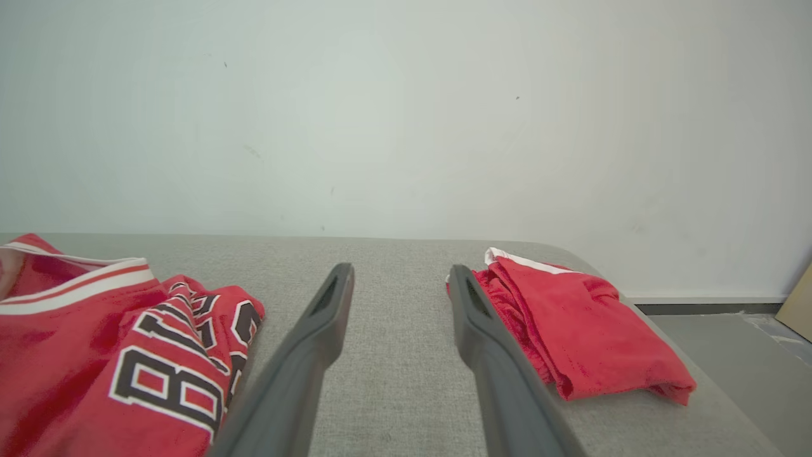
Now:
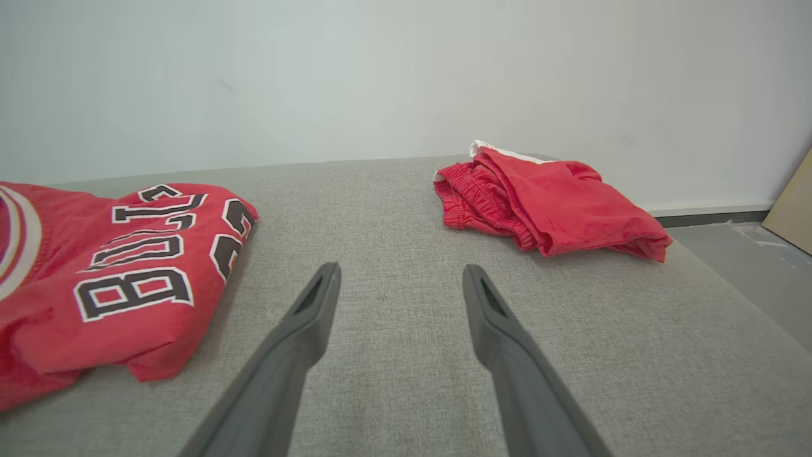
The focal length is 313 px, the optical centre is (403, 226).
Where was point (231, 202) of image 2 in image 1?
[242, 305]
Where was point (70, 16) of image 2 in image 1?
[110, 74]
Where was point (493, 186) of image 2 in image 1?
[510, 308]
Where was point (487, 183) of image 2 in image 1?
[503, 303]
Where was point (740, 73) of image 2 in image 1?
[749, 170]
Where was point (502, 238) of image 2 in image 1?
hidden
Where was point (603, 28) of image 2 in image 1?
[614, 123]
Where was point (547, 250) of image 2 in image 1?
[566, 393]
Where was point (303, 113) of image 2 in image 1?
[320, 180]
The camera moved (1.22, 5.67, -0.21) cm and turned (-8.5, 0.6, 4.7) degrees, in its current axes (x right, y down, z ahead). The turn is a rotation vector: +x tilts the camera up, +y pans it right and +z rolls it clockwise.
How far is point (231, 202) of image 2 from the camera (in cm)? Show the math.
Match in image 1: (242, 305)
Lens distortion: small
With the camera's turn undone = (242, 305) rotated by (8.5, -0.6, -4.7) degrees = (248, 270)
Parallax in y = 270 - 202 = 68 px
Pixels from centre = 270 - 226 = 44 px
Depth = (focal length × move down - pixels from centre × move ahead) / parallax = (313 × 5.67 - 44 × (-0.21)) / 68 = (1774.71 - (-9.24)) / 68 = 1783.95 / 68 = 26.2 cm
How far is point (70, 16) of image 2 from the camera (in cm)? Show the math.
Match in image 1: (110, 74)
Lens distortion: too large to triangulate
Depth by eye ≈ 53.6 cm
